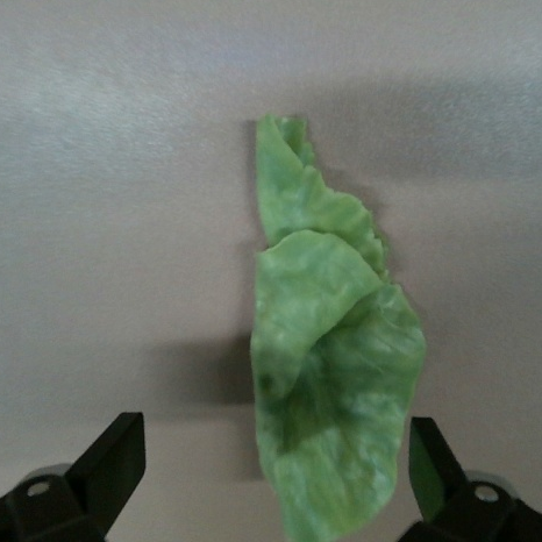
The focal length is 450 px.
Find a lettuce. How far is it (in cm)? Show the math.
Position in the image: (337, 339)
Endpoints: (254, 327), (421, 332)
Size in the image = sqrt((421 - 254)^2 + (332 - 327)^2) = 167 px
Physical size: about 6.3 cm
Depth = focal length * physical size / size in the image = 450 * 6.3 / 167 = 17.0 cm
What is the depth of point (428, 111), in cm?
15.4
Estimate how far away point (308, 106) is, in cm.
15.3
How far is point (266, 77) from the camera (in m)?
0.150
